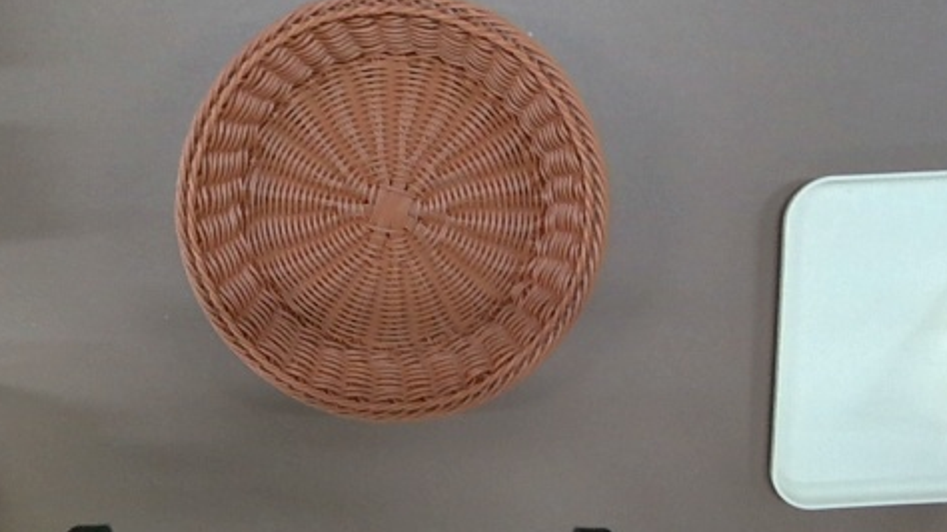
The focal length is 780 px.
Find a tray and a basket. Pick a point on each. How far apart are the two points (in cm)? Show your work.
Tray: pixel (864, 343), depth ≈ 60.1 cm
Basket: pixel (392, 201), depth ≈ 56.8 cm
Gap across the image ≈ 38.2 cm
Depth gap = 60.1 − 56.8 = 3.3 cm
Straight-line distance = √(gap across the image² + depth gap²) = √(38.2² + 3.3²) = 38.3 cm
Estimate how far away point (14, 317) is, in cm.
60.2
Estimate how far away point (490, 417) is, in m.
0.618
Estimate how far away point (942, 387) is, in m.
0.609
